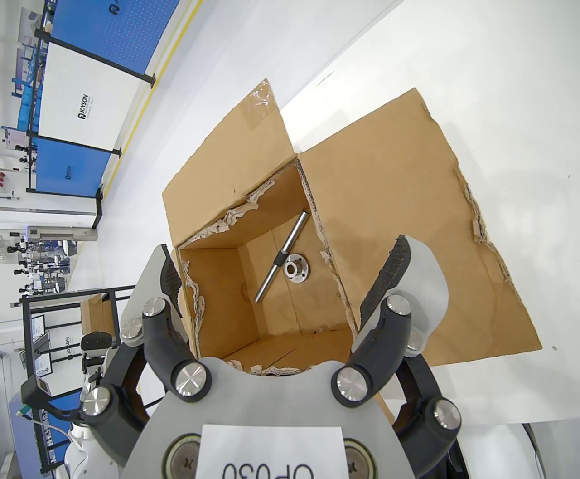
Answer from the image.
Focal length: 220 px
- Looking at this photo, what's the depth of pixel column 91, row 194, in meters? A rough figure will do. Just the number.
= 3.72
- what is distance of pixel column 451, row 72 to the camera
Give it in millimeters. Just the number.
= 268
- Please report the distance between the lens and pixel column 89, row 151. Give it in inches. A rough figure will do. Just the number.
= 119
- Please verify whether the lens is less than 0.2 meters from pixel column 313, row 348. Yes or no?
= No
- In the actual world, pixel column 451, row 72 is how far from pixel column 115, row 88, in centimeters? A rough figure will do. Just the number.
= 343
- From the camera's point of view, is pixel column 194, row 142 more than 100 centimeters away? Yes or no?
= Yes
